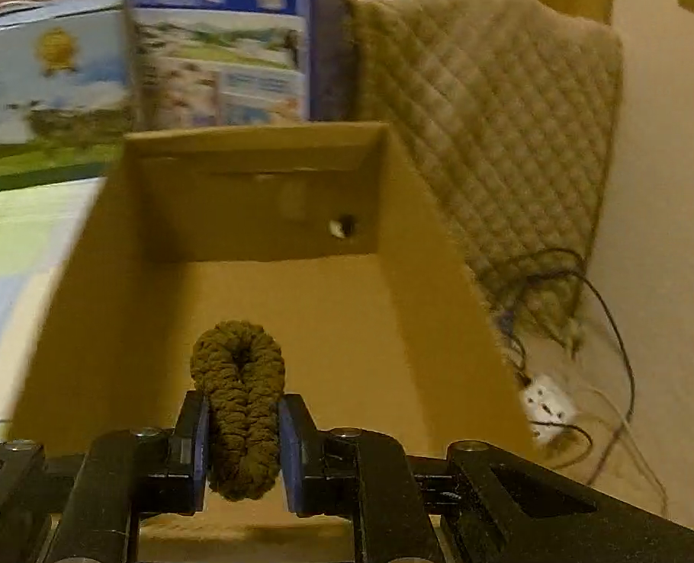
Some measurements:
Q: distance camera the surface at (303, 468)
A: The surface at (303, 468) sits about 9.1 cm away.
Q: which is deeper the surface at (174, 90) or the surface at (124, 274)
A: It would be the surface at (174, 90).
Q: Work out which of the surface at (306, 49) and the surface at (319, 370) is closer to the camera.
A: the surface at (319, 370)
